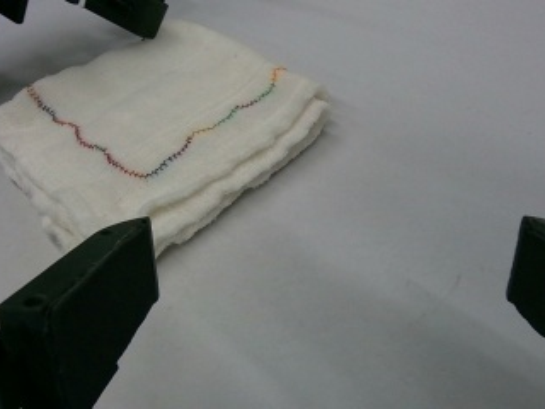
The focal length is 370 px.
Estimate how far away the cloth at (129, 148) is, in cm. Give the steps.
Real span ≈ 13.4 cm
Opposite edges: (38, 209), (263, 59)
Apparent span = √((263 − 38)² + (209 − 59)²) = 270 px
Depth = focal length × real span ÷ apparent span = 370 × 13.4 ÷ 270 = 18.4 cm
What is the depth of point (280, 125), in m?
0.171
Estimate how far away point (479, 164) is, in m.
0.158
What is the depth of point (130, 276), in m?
0.079
